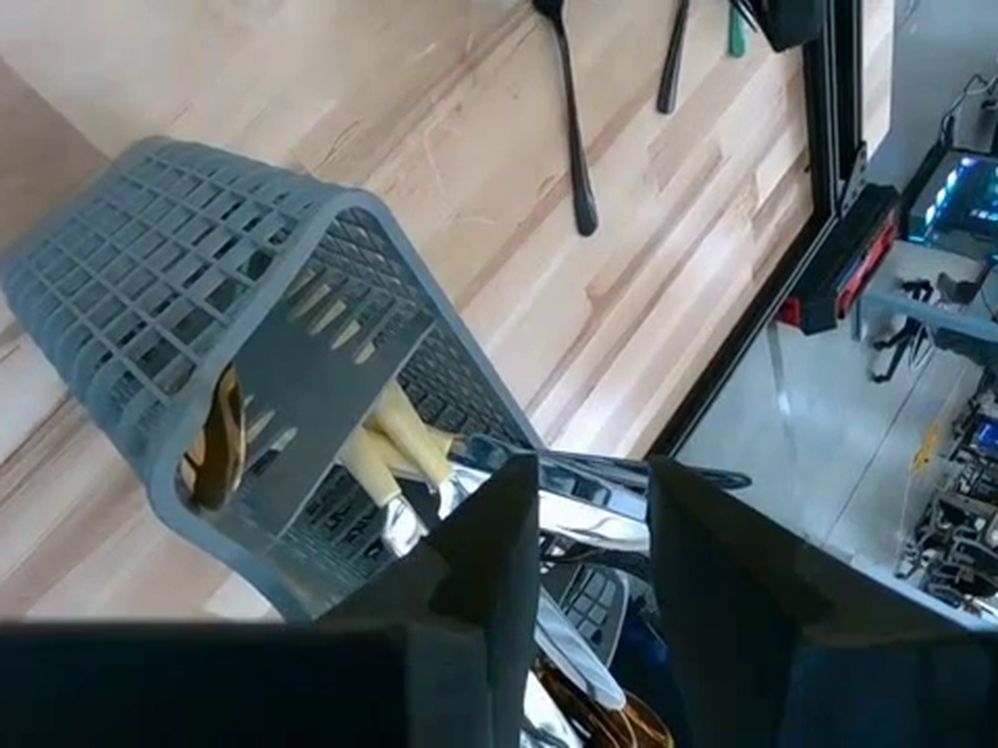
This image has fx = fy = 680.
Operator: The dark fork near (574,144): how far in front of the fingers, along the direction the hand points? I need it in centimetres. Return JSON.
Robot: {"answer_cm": 34.8}
